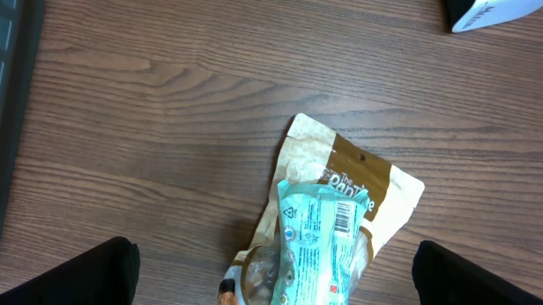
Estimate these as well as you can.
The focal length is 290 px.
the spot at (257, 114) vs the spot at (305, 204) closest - The spot at (305, 204).
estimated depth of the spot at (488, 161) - 29.7 cm.
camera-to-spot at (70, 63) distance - 29.7 cm.
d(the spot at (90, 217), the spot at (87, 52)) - 17.3 cm.
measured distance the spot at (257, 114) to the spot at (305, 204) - 10.8 cm.
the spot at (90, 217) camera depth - 29.8 cm.
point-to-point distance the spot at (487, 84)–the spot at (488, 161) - 8.1 cm.
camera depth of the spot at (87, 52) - 29.7 cm.
